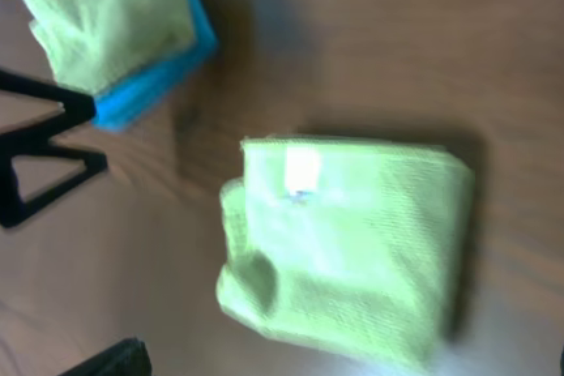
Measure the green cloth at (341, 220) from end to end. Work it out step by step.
Actual span: about 11.5 cm
Edge pixels: (319, 347), (356, 141)
Apparent span = sqrt((356 - 319)^2 + (347 - 141)^2) = 209 px
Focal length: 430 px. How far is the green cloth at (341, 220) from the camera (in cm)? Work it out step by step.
Depth = focal length * actual span / apparent span = 430 * 11.5 / 209 = 23.7 cm
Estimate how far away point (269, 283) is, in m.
0.265
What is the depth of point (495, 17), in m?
0.247
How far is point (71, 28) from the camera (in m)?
0.379
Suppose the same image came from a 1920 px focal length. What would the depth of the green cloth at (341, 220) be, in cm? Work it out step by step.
Depth = focal length * actual span / apparent span = 1920 * 11.5 / 209 = 105.6 cm
